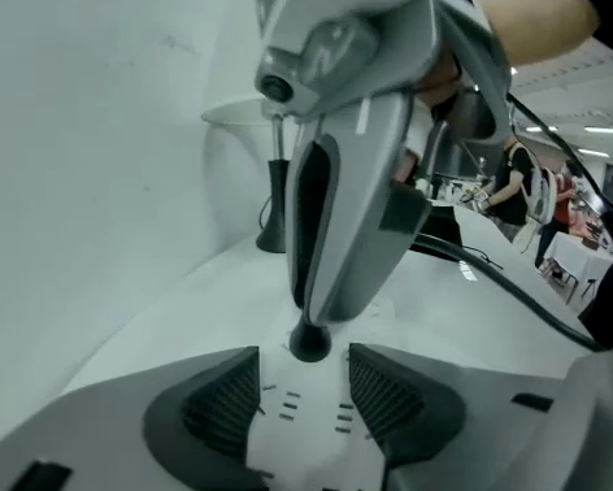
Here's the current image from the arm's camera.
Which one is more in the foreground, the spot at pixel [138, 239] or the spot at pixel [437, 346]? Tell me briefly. The nearer one is the spot at pixel [437, 346].
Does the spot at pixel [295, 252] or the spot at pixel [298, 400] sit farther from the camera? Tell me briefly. The spot at pixel [295, 252] is the farther one.
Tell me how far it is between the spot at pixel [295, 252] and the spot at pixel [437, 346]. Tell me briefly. It's about 14.4 centimetres.
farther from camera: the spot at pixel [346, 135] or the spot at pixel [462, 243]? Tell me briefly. The spot at pixel [462, 243] is more distant.
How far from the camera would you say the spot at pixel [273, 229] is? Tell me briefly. The depth is 30.3 centimetres.
